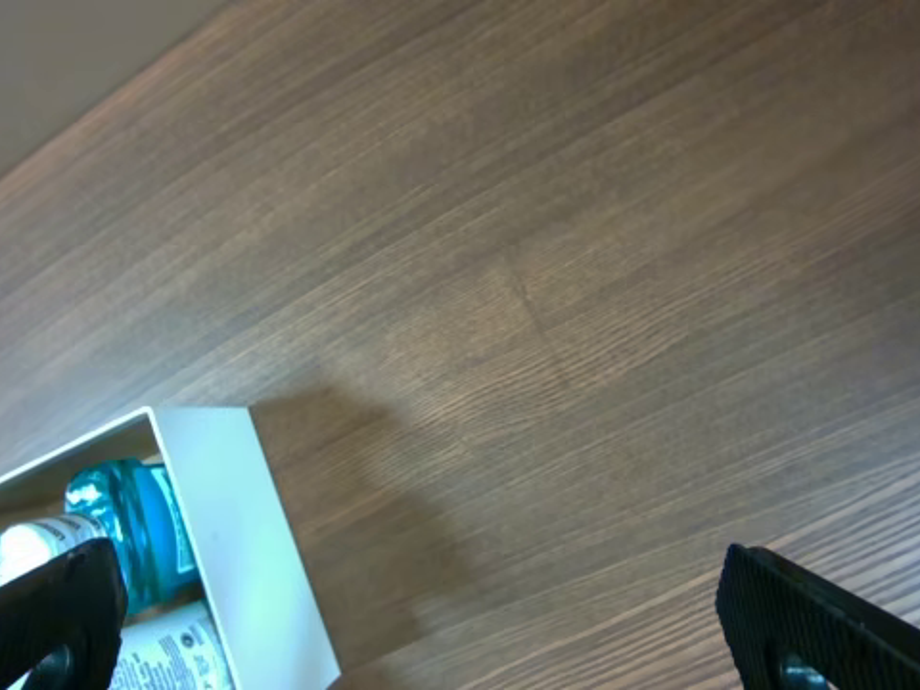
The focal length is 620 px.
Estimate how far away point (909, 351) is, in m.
0.340
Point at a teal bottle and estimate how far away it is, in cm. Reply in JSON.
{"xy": [121, 495], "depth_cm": 30.4}
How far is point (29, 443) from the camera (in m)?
0.474
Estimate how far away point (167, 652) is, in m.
0.297
